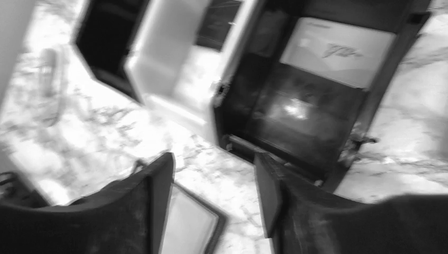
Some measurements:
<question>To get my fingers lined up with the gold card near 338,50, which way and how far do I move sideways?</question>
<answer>12.2 cm right.</answer>
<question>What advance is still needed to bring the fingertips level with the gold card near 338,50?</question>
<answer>12.5 cm.</answer>
